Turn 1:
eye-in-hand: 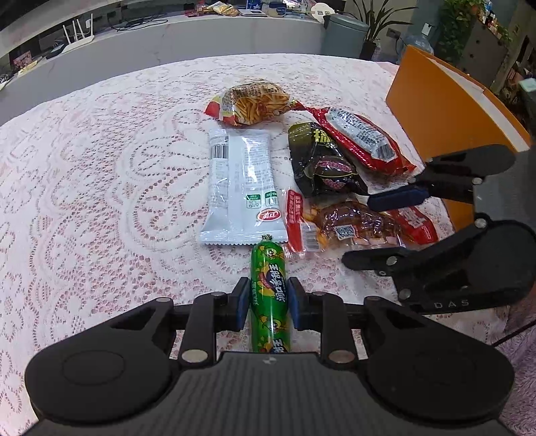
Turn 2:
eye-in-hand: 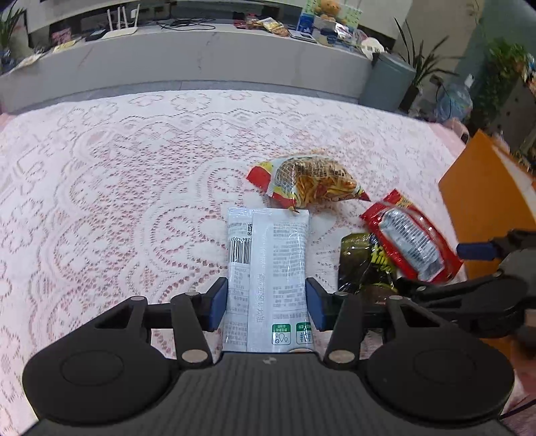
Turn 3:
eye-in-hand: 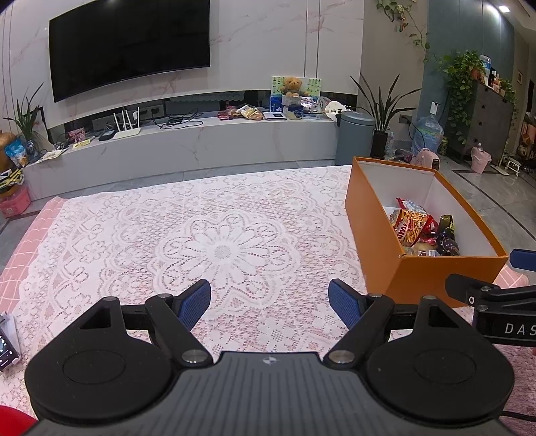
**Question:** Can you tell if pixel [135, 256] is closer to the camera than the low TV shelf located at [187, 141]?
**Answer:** yes

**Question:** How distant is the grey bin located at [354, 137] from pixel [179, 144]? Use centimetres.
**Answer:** 114.1

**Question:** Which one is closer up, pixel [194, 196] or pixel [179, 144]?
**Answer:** pixel [194, 196]

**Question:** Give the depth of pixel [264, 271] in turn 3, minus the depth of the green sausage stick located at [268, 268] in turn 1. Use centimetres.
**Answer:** 24.0

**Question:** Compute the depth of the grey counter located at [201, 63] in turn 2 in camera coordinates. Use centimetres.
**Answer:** 109.6

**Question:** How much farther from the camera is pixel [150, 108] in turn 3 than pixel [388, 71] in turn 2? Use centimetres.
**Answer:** 38.5

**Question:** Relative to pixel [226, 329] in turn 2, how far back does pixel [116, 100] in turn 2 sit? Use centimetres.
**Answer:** 15.7

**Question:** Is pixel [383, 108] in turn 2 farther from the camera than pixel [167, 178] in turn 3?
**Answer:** no

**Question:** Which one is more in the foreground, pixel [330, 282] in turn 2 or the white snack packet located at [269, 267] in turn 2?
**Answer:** white snack packet located at [269, 267] in turn 2

